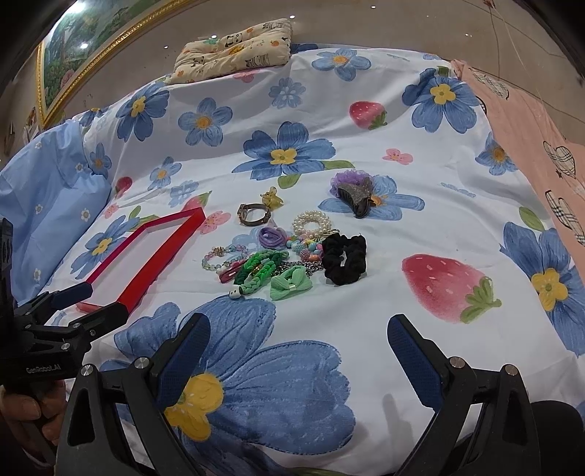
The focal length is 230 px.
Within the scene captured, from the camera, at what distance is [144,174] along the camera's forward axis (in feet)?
2.209

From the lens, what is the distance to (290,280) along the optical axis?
0.236 m

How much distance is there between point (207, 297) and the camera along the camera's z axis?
0.821 ft

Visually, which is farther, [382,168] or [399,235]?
[382,168]

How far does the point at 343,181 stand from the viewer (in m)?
0.401

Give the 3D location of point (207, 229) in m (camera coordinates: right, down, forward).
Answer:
(-0.172, -0.043, 0.410)

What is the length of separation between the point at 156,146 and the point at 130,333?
70.0cm

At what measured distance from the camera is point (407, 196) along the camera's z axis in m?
0.366

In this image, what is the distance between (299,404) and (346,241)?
7.50 inches

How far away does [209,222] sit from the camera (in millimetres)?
433

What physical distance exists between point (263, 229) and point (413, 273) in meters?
0.219

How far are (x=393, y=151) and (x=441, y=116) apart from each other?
194 millimetres

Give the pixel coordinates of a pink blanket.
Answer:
[540, 121]

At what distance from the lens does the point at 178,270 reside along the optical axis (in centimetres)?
31.7

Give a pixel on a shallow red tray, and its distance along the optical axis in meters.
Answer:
(157,256), 0.311 meters

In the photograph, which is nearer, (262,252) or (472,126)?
(262,252)

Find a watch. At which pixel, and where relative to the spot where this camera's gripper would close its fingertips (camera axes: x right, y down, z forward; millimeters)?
(252,214), offset (-83, -104, 277)

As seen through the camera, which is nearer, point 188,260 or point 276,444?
point 276,444

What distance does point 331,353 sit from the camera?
0.174 m

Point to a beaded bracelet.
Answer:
(216, 256)

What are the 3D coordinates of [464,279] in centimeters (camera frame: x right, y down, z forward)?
(18.4, 3.2, 19.7)

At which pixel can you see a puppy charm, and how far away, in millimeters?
[235, 293], 236 millimeters

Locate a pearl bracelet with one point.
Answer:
[311,221]
